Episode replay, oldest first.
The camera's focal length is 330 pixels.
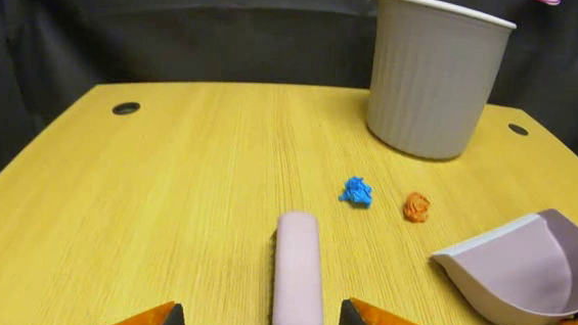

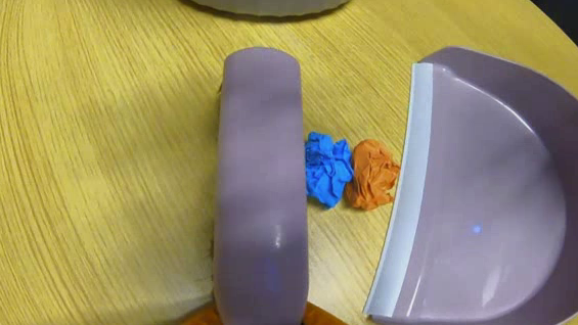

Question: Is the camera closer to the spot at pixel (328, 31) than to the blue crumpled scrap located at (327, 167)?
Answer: no

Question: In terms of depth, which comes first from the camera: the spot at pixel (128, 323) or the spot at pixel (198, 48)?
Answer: spot at pixel (128, 323)

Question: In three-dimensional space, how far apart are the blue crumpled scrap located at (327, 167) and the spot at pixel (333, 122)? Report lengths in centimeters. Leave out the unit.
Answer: 3.8

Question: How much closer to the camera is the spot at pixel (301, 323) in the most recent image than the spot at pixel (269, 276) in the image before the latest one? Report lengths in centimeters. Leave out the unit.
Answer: 13.8

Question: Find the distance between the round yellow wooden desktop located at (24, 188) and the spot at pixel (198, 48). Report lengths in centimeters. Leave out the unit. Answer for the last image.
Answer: 13.6

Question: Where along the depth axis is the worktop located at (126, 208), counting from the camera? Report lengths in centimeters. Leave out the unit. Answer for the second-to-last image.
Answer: 28.9

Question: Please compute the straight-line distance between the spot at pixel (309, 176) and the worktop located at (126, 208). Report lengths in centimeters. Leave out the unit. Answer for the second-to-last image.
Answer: 20.0

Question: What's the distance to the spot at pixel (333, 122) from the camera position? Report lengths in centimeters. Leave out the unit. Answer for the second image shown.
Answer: 18.1

